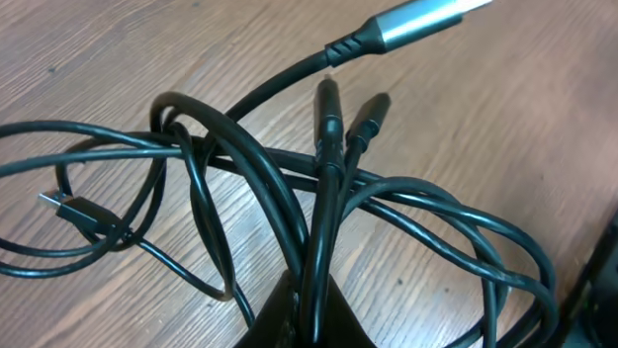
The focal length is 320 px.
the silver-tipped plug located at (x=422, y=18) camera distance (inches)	3.5
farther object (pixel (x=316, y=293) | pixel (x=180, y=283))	pixel (x=180, y=283)
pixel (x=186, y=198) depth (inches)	13.2
